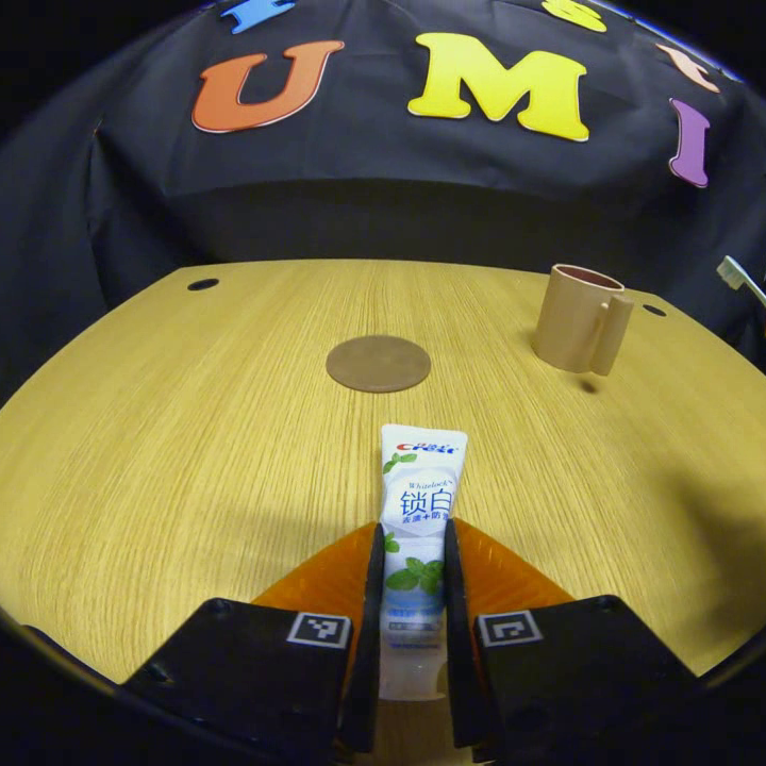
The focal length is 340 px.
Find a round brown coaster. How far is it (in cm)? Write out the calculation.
Pixel: (375, 363)
Edges: (326, 363), (430, 363)
Span in the image = 430 - 326 = 104 px
Actual span ≈ 8.9 cm
Depth = focal length * actual span / span in the image = 340 * 8.9 / 104 = 29.1 cm
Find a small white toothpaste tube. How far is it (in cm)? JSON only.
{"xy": [422, 450], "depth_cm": 16.6}
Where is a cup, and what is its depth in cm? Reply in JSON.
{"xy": [587, 306], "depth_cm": 25.8}
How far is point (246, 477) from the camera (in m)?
0.180
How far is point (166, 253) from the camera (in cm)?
47.7
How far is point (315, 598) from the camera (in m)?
0.086
